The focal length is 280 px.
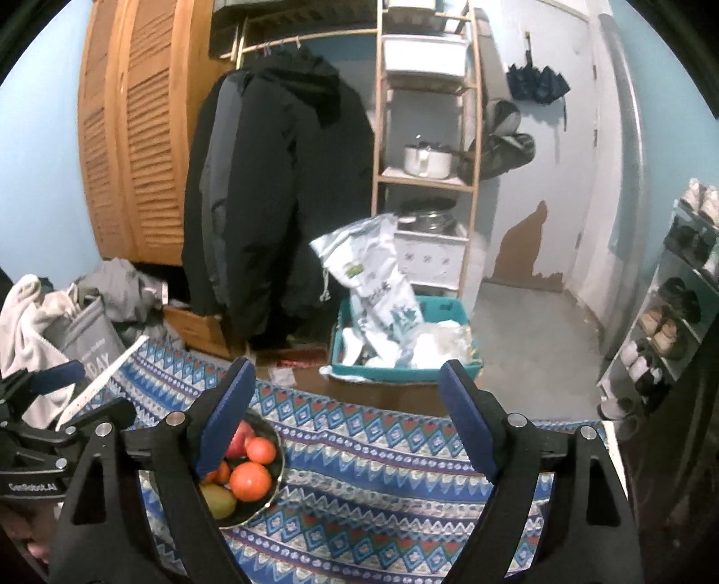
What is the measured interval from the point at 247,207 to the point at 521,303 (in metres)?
1.551

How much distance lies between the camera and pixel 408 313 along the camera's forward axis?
28.68 inches

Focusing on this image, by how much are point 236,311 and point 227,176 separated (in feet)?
1.127

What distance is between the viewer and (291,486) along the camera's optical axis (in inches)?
13.55

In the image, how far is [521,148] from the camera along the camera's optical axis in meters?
0.592

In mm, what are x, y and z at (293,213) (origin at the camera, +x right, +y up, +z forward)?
(-132, 187, 649)

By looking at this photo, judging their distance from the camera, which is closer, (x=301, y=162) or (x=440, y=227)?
(x=301, y=162)

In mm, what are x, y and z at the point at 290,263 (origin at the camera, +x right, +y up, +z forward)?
(-153, 74, 736)

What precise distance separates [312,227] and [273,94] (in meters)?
0.359

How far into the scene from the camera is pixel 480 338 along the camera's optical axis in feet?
3.917

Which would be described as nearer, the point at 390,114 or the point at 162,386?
the point at 162,386

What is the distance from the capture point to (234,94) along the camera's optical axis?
544mm

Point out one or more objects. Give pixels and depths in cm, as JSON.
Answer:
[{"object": "bowl", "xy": [274, 485], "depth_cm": 31.5}, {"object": "cloth-covered table", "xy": [405, 503], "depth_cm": 32.5}]

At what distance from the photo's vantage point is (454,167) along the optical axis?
0.803 meters

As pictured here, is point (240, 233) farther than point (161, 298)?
No

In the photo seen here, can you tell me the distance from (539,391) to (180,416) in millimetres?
1238

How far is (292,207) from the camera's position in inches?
24.96

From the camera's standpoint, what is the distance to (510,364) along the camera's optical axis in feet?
3.402
